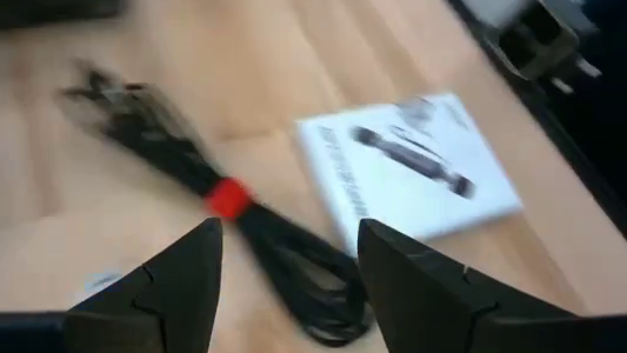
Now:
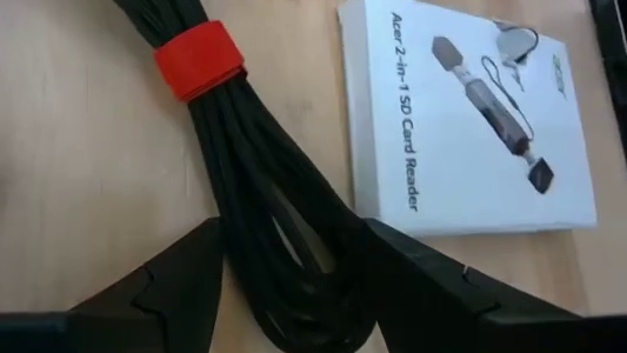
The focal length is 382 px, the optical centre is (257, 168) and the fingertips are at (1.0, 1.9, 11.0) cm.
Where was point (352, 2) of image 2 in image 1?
[297, 130]
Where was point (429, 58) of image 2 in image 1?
[355, 143]
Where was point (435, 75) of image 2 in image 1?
[361, 152]
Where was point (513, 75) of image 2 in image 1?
[419, 130]
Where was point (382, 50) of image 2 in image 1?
[322, 151]
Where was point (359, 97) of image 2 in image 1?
[319, 183]
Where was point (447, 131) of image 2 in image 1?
[380, 181]
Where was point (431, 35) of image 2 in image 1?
[351, 130]
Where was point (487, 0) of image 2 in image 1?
[398, 87]
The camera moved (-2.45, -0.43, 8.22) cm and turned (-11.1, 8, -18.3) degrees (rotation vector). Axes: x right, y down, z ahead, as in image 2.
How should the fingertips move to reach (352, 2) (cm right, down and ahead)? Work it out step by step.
Same point in image 1: (297, 130)
Lens distortion: small
Corrected for the turn = (297, 130) rotated by (11.1, -8, 18.3) degrees = (267, 61)
Shift in x = 267 - 352 = -85 px
Pixels from centre = 267 - 257 = 10 px
Depth = (focal length * move right - pixels from centre * move ahead) / shift = (382 * (-2.45) - 10 * 8.22) / (-85) = (-935.9 - 82.2) / (-85) = -1018.1 / (-85) = 12.0 cm
Right of the camera = (x - centre x) * depth / focal length = (352 - 257) * 12.0 / 382 = 3.0 cm
Down from the camera = (y - centre y) * depth / focal length = (2 - 168) * 12.0 / 382 = -5.2 cm
Offset = (right, down, depth) - fingertips = (3.0, -5.2, 12.0) - (1.0, 1.9, 11.0) = (2.0, -7.1, 1.0) cm
Would closing now pinch that exact spot? no
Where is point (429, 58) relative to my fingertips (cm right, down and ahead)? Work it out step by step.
Same point in image 1: (355, 143)
Lens distortion: small
Corrected for the turn = (355, 143) rotated by (11.1, -8, 18.3) degrees = (317, 94)
Shift in x = 317 - 429 = -112 px
Pixels from centre = 317 - 257 = 60 px
Depth = (focal length * move right - pixels from centre * move ahead) / shift = (382 * (-2.45) - 60 * 8.22) / (-112) = (-935.9 - 493.2) / (-112) = -1429.1 / (-112) = 12.8 cm
Right of the camera = (x - centre x) * depth / focal length = (429 - 257) * 12.8 / 382 = 5.8 cm
Down from the camera = (y - centre y) * depth / focal length = (58 - 168) * 12.8 / 382 = -3.7 cm
Offset = (right, down, depth) - fingertips = (5.8, -3.7, 12.8) - (1.0, 1.9, 11.0) = (4.8, -5.6, 1.8) cm
Would closing now pinch that exact spot? no
